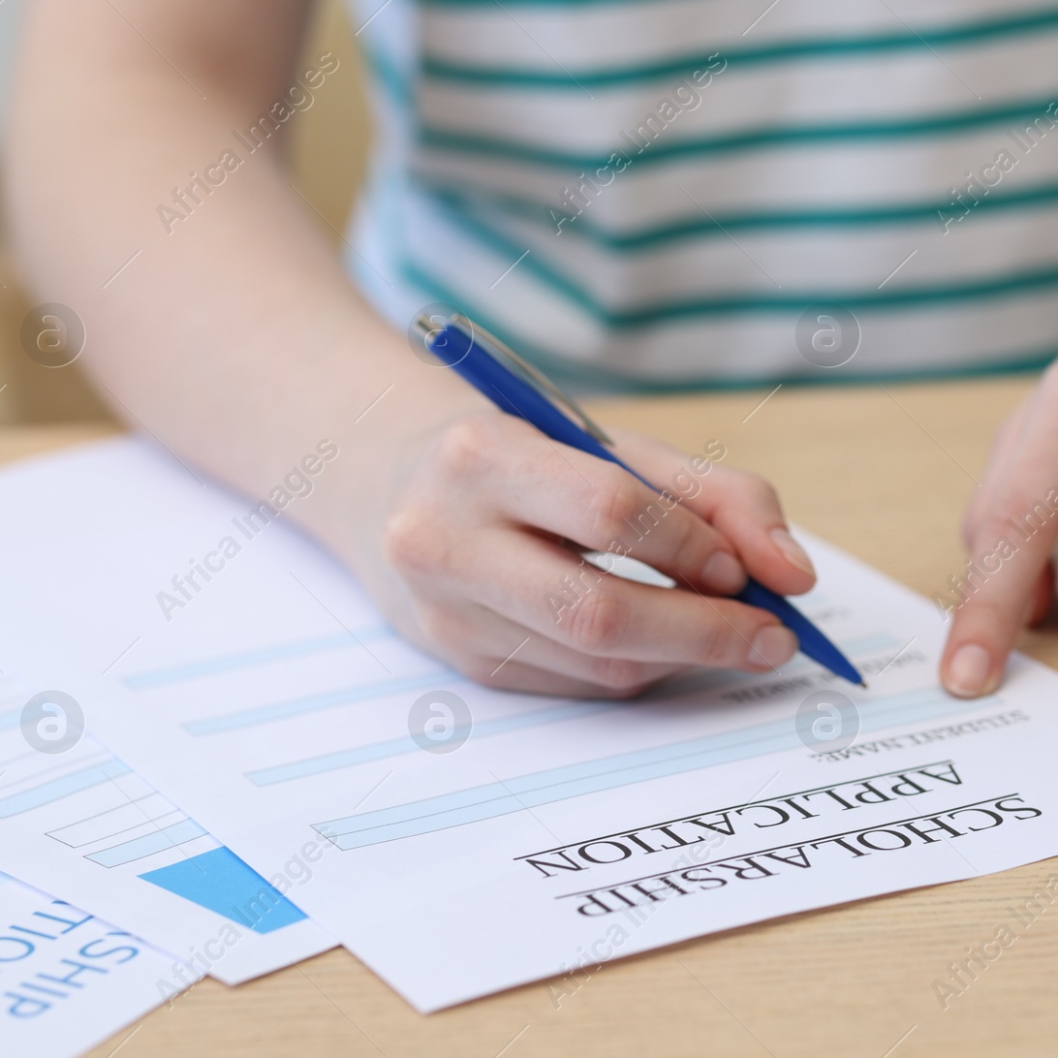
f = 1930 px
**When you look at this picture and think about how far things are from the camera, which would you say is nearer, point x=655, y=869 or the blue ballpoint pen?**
Closer: point x=655, y=869

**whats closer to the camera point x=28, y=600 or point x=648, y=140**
Point x=28, y=600 is closest.

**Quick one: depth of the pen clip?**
Around 43.4 cm.

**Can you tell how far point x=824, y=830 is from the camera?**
Estimated at 36.8 cm.

